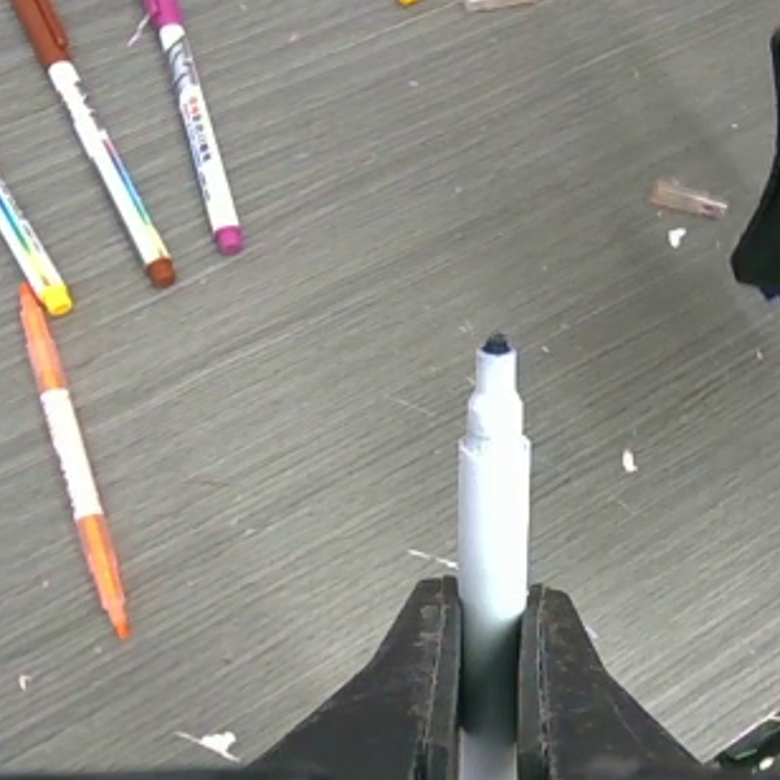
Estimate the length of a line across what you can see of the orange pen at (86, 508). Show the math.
True size ≈ 13.7 cm
Endpoints: (22, 284), (124, 637)
Apparent size = sqrt((124 - 22)^2 + (637 - 284)^2) = 367 px
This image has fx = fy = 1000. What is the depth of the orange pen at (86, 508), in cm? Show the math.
Depth = focal length * true size / apparent size = 1000 * 13.7 / 367 = 37.3 cm
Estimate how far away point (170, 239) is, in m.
0.386
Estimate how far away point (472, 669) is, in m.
0.127
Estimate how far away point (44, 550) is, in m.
0.349
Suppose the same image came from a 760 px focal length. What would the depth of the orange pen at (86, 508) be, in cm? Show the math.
Depth = focal length * true size / apparent size = 760 * 13.7 / 367 = 28.4 cm
